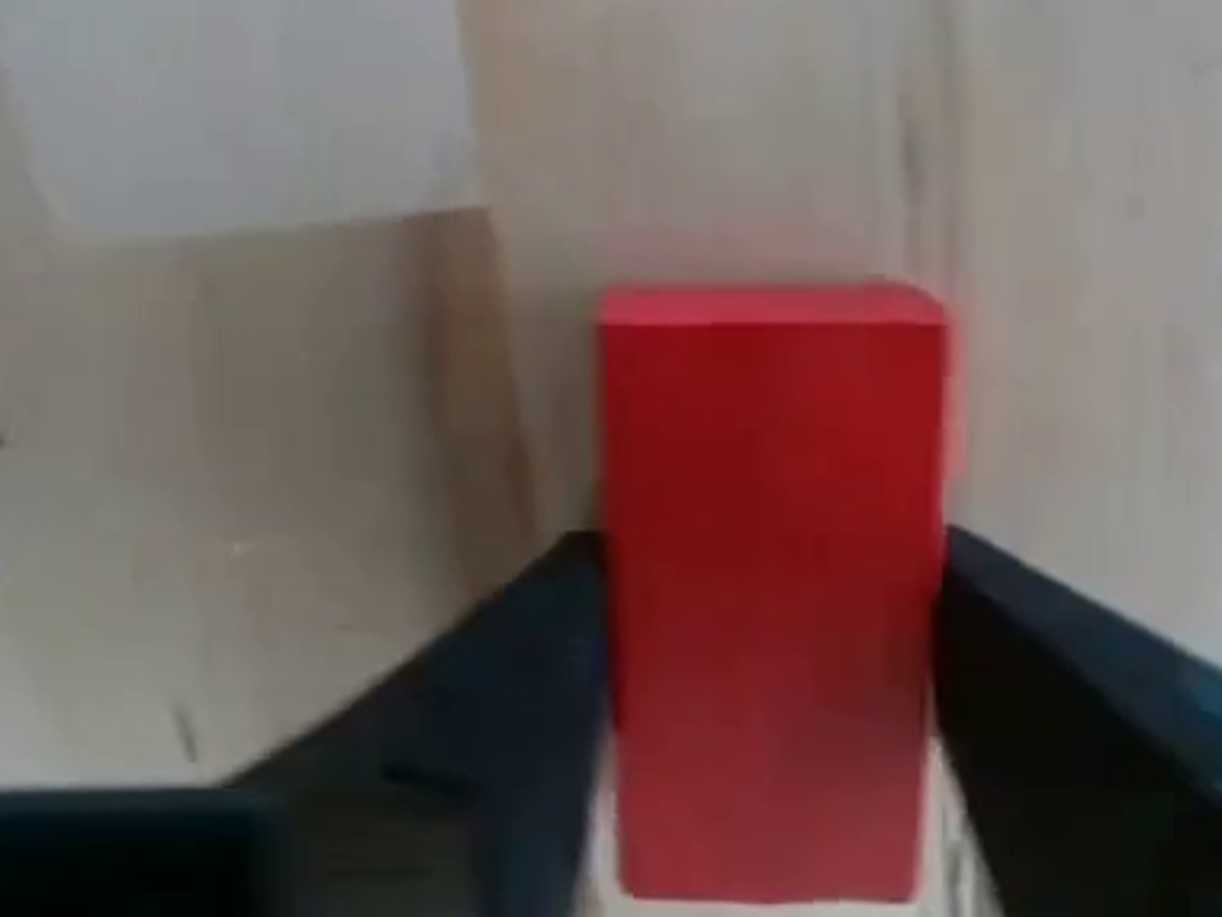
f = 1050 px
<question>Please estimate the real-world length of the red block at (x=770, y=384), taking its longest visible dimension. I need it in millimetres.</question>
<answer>It measures roughly 57 millimetres.</answer>
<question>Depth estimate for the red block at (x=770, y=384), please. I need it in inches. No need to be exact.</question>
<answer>3 inches.</answer>
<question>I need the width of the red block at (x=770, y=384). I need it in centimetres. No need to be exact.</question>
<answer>3 centimetres, roughly.</answer>
